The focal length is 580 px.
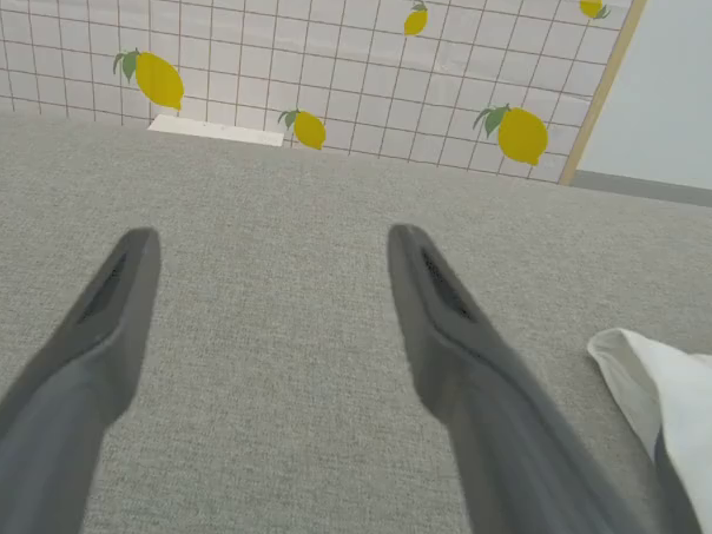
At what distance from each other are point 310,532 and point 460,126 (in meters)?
0.797

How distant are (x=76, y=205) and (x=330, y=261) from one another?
0.494ft

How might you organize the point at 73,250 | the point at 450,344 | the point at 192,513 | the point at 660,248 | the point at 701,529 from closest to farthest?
the point at 450,344 → the point at 192,513 → the point at 701,529 → the point at 73,250 → the point at 660,248

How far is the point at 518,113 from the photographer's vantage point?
0.907 meters

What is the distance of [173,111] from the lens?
35.24 inches

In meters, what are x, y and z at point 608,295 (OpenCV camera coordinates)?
(0.133, 0.014, 0.342)

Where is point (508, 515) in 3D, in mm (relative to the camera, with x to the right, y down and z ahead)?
(16, 27, 70)

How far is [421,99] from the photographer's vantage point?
89.1 cm

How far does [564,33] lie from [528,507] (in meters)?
0.886

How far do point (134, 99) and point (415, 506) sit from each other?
840 millimetres

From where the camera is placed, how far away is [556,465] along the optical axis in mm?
71

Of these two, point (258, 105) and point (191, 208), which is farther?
point (258, 105)

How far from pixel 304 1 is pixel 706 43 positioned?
0.680 m

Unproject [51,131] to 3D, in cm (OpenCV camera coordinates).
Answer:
(-22.3, -9.9, 39.2)

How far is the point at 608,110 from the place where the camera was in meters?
1.086

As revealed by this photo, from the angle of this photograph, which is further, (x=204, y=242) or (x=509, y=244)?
(x=509, y=244)

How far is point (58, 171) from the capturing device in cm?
34.4

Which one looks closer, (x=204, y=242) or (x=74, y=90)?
(x=204, y=242)

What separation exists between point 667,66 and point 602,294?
87.9cm

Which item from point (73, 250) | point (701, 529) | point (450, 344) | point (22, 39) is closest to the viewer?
point (450, 344)

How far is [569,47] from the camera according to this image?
84.9 centimetres

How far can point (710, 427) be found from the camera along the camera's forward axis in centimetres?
27.3

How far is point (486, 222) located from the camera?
0.384 m
